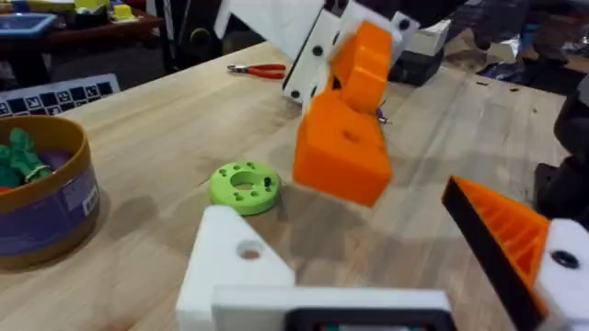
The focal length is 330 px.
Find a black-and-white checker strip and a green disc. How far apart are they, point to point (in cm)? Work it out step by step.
Black-and-white checker strip: pixel (50, 99), depth ≈ 135.7 cm
Green disc: pixel (244, 188), depth ≈ 43.4 cm
Gap across the image ≈ 96.7 cm
Depth gap = 135.7 - 43.4 = 92.3 cm
Total distance = √(gap across the image² + depth gap²) = √(96.7² + 92.3²) = 133.7 cm
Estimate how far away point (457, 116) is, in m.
0.65
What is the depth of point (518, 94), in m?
0.77
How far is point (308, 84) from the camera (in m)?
0.27
